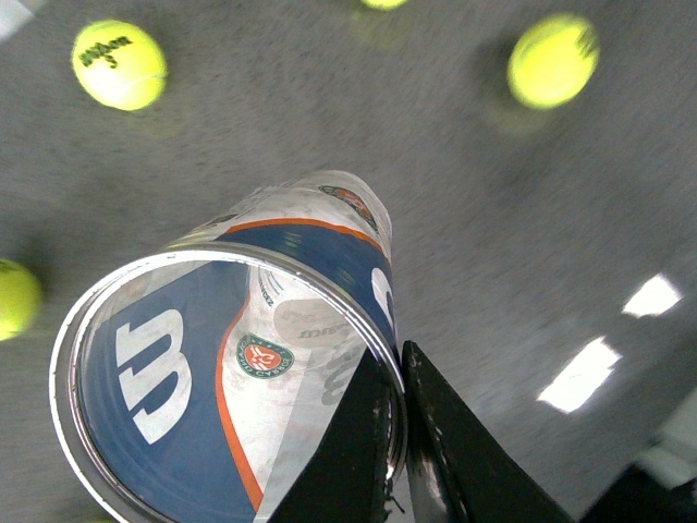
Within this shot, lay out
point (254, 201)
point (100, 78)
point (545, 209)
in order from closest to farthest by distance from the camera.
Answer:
point (254, 201) → point (100, 78) → point (545, 209)

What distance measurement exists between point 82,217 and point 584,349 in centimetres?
46.1

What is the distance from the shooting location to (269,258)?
8.4 centimetres

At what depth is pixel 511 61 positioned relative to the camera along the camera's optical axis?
14.97 inches

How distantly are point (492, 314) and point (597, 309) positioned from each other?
0.306 ft

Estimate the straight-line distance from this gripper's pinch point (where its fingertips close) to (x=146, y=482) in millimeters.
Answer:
66

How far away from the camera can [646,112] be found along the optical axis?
0.391 meters

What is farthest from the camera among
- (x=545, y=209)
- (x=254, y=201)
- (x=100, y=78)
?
(x=545, y=209)

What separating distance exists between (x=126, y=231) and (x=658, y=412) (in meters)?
0.495

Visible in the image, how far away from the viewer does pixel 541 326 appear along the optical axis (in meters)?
0.378

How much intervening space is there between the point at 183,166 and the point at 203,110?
5.5cm

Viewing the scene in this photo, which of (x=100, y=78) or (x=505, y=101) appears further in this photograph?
(x=505, y=101)

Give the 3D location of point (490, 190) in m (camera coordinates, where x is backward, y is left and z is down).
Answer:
(-0.385, -0.127, -0.069)

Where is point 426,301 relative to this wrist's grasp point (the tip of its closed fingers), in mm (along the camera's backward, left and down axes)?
(-278, -59, 8)

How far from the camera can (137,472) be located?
106mm

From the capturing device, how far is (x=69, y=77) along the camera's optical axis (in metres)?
0.399

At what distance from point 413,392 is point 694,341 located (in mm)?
421

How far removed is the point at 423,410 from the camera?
7.6 cm

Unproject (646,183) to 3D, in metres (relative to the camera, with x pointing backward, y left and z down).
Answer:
(-0.387, -0.268, -0.076)

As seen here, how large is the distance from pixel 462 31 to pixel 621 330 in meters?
0.305

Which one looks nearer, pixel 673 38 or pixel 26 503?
pixel 26 503

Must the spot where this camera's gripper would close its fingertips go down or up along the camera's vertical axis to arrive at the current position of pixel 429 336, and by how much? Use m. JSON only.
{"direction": "down", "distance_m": 0.038}

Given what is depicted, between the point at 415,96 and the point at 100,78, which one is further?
the point at 415,96

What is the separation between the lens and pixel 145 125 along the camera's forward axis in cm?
39.5

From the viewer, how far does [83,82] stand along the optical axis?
1.148 feet

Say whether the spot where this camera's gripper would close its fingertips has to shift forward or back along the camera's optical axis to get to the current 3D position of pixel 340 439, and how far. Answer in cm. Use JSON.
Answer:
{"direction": "back", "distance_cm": 3.3}

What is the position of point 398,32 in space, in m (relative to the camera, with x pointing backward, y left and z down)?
(-0.398, -0.046, -0.217)
